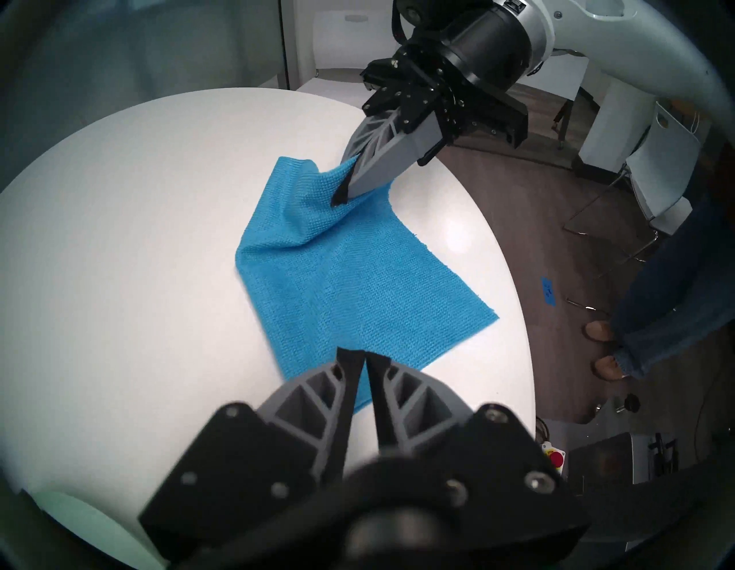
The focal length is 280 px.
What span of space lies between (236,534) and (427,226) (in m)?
0.242

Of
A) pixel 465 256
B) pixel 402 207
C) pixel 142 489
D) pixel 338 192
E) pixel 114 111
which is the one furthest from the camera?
pixel 114 111

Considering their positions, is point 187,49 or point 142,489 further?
point 187,49

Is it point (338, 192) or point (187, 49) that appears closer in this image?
point (338, 192)

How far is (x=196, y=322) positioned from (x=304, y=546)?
17.9 cm

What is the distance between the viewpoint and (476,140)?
6.459 feet

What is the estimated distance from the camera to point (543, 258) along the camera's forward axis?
126.7cm

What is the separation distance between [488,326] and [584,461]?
0.752m

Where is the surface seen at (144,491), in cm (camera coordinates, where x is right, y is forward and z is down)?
(-11.9, 11.7, 11.2)

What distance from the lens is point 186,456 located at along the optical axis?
0.184 ft

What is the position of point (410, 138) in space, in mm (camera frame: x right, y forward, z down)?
(29, 175, -94)

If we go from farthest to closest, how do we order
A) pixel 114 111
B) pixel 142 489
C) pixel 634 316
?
pixel 634 316, pixel 114 111, pixel 142 489

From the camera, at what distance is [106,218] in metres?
0.249

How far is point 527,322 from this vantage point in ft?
3.439

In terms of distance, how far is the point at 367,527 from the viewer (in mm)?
43

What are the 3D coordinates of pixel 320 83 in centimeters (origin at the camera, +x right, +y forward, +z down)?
(-24.5, 141.7, -109.1)

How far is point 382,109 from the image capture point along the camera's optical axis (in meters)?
0.192

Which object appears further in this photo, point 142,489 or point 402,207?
point 402,207

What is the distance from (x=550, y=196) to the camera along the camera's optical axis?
1.590m

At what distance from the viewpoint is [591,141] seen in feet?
5.329

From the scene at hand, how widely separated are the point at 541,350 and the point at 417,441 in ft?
3.695

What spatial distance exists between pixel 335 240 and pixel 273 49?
1.771 meters

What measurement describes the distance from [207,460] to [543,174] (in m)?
2.241
